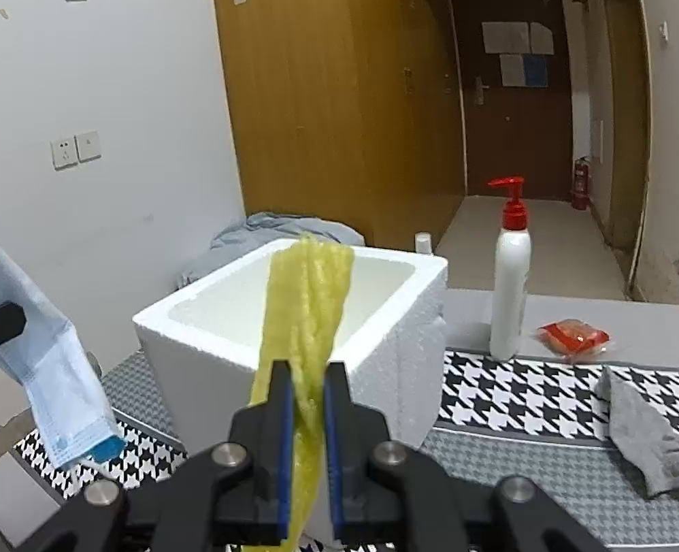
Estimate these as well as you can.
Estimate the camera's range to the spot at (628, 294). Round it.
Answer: 1.89 meters
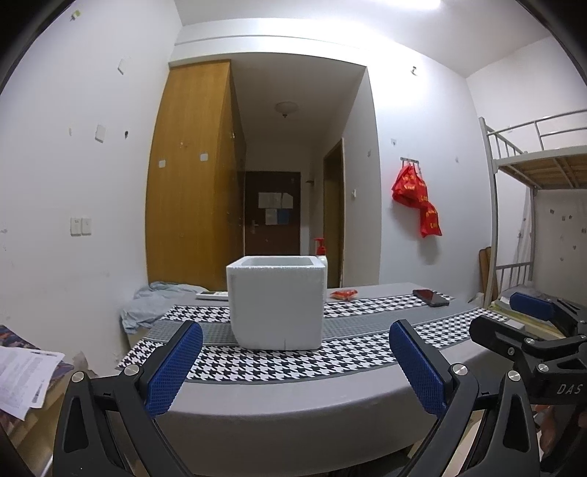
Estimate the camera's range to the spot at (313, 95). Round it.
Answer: 2.20 meters
